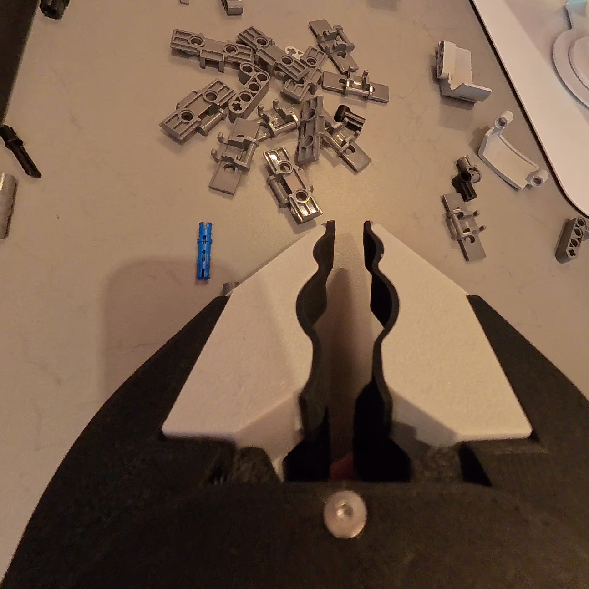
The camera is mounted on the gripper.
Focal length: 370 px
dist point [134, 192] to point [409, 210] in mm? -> 126
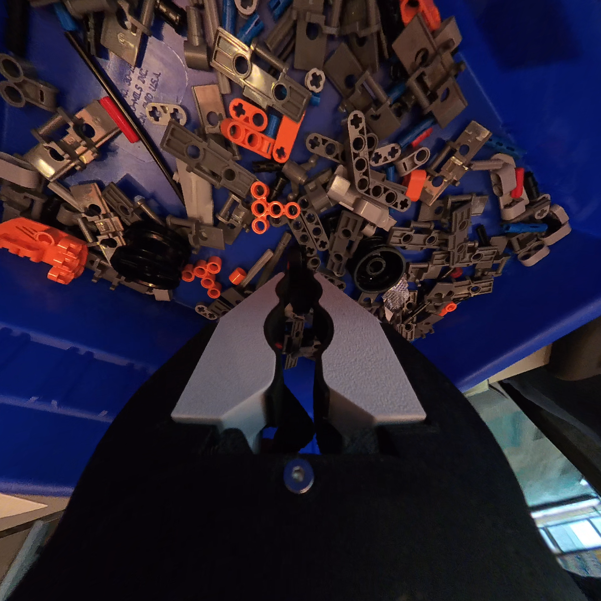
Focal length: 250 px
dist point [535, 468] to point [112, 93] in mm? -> 4904
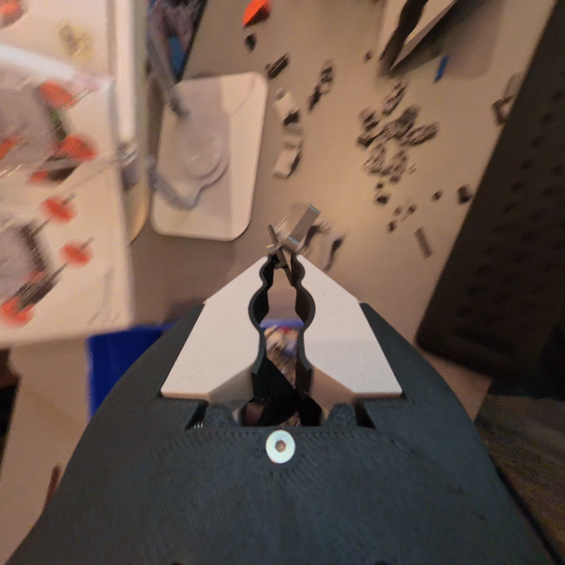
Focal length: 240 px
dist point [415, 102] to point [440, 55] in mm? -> 52
